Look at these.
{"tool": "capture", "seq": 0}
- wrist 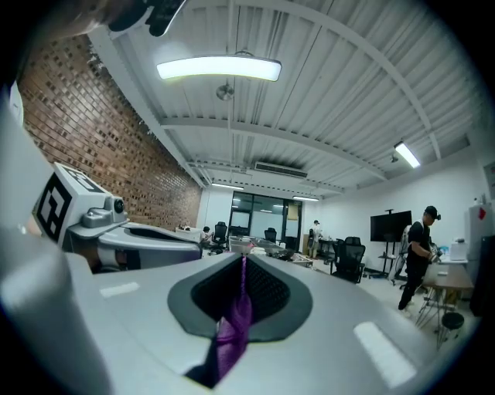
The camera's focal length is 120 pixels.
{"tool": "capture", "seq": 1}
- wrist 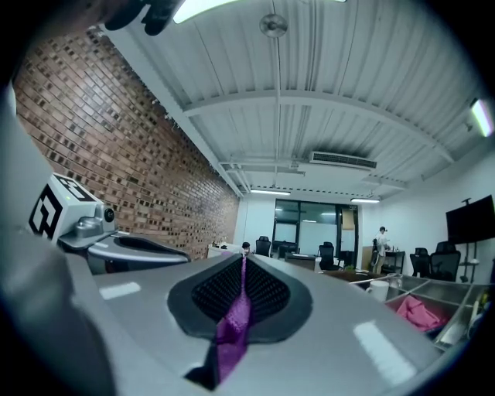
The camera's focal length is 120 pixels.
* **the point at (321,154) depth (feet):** 7.0
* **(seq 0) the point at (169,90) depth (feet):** 4.4
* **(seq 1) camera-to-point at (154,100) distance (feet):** 3.9
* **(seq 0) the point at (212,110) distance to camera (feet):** 5.8
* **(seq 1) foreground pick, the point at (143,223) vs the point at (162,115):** point at (143,223)
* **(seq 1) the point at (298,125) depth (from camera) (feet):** 6.1
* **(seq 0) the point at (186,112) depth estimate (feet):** 5.9
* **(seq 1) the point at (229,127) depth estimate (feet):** 6.8
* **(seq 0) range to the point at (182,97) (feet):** 4.9
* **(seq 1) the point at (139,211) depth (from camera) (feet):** 3.8
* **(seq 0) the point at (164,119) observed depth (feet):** 6.1
